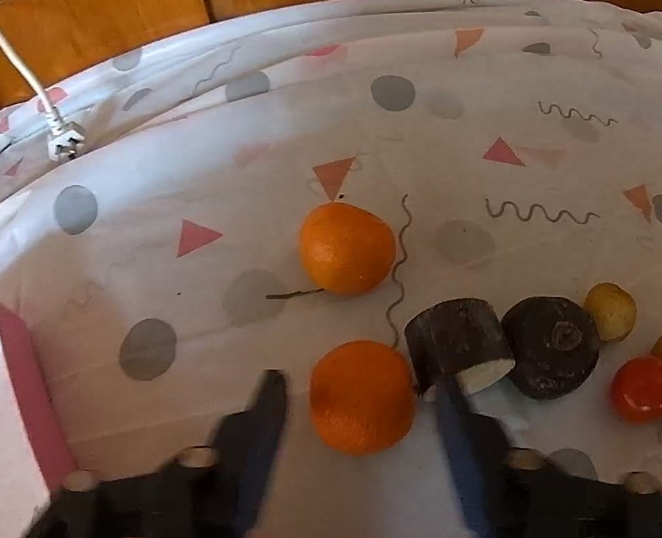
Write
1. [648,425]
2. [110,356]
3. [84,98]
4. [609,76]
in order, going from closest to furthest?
1. [648,425]
2. [110,356]
3. [609,76]
4. [84,98]

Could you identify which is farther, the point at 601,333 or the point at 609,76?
the point at 609,76

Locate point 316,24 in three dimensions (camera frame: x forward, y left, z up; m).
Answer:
(0.302, 0.016, 0.210)

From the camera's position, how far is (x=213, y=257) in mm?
196

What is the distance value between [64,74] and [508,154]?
0.405m

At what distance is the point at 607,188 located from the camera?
0.202 meters

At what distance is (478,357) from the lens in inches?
4.84

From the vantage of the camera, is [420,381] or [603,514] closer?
[603,514]

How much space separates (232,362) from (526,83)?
0.910 feet

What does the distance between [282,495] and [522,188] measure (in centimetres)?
19.5

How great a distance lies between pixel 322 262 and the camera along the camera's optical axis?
0.158 metres

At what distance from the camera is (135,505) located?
65mm

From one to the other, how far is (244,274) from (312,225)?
47mm

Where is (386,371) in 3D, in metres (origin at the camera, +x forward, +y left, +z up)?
(0.123, -0.017, -0.032)

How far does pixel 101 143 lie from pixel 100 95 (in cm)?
8.7

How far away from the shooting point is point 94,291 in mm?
190

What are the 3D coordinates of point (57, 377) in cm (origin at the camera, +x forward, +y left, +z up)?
(16.3, 13.7, -5.3)

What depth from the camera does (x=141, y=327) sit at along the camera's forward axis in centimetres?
17.5

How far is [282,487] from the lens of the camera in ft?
0.434

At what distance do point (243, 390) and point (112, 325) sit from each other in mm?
78

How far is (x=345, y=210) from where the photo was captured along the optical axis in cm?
16.3

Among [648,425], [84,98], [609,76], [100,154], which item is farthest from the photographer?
[84,98]

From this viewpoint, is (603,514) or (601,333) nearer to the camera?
(603,514)
